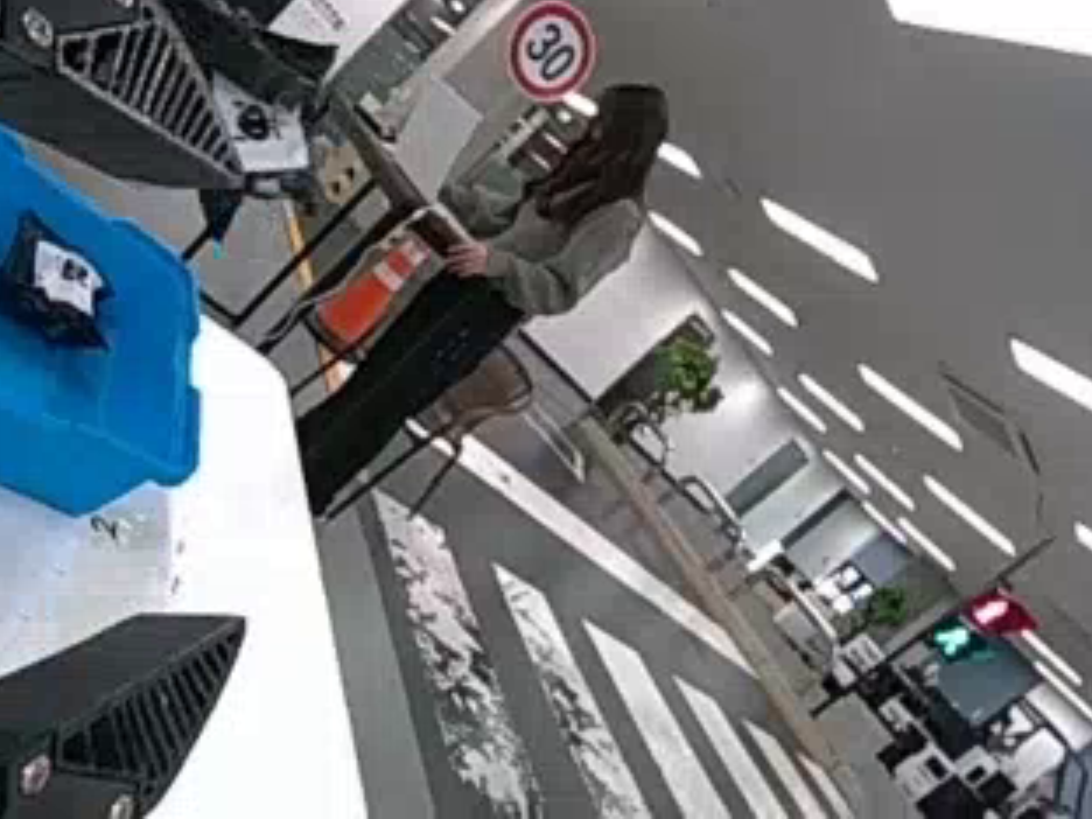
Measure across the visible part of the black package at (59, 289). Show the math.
True size: about 6.6 cm
Edge pixels: (38, 330), (79, 253)
Size in the image = sqrt((79 - 38)^2 + (330 - 253)^2) = 87 px
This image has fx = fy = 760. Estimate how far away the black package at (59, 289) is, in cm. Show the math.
Depth = focal length * true size / size in the image = 760 * 6.6 / 87 = 57.7 cm
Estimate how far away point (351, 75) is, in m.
6.567
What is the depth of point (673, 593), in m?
6.290
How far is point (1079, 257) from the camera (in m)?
3.208
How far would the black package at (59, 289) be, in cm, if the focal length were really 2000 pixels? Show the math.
Depth = focal length * true size / size in the image = 2000 * 6.6 / 87 = 151.7 cm
